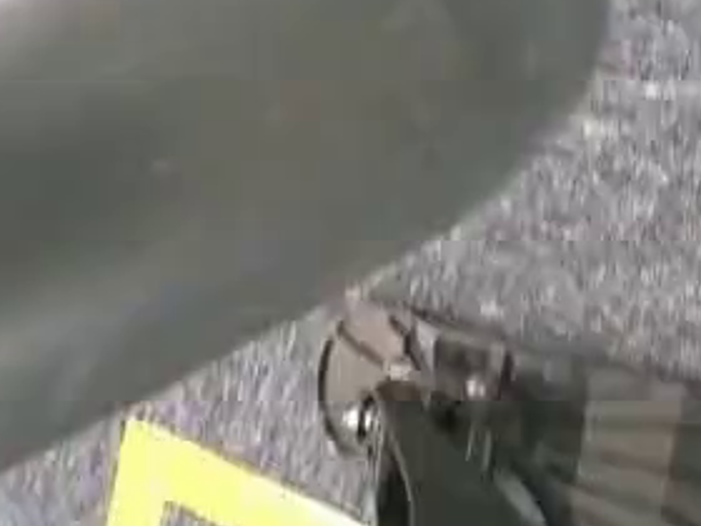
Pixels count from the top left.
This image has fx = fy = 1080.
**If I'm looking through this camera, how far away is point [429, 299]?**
55.6 cm

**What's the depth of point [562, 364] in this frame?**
52.5 cm

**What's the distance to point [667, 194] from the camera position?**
49.9 cm

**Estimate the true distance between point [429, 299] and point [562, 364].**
7.0 cm

